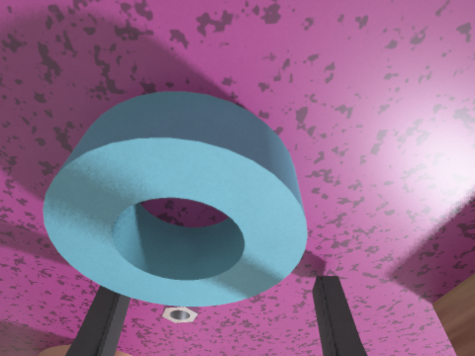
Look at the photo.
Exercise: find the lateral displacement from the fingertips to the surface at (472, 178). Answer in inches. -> right 2.8
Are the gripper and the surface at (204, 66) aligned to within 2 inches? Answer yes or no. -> No
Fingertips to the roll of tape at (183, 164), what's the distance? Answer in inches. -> 2.7
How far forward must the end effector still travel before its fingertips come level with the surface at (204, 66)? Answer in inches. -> 0.2
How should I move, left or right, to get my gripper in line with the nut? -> left
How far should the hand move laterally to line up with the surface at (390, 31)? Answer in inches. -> right 1.4
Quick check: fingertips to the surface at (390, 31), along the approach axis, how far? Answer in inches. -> 0.2
